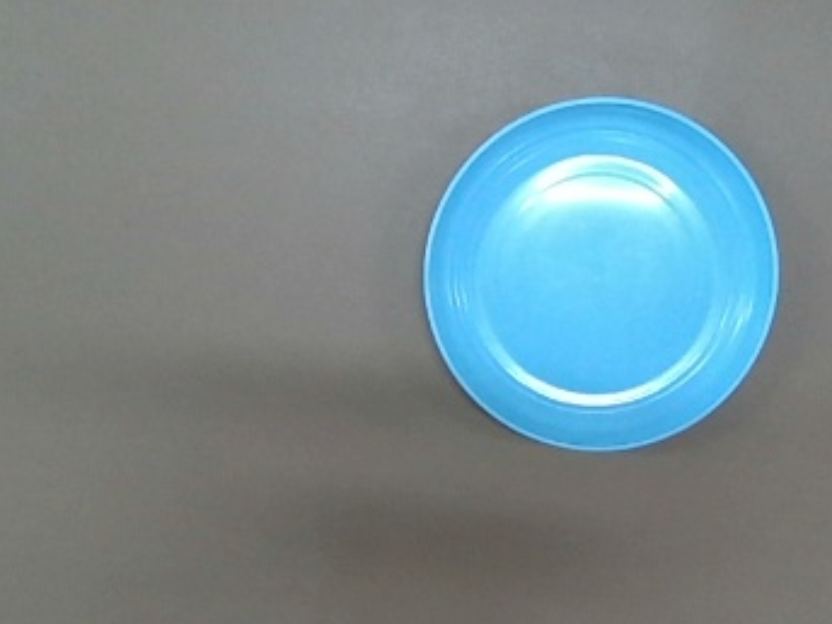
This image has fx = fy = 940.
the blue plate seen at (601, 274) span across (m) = 0.200
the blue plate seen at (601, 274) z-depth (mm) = 542
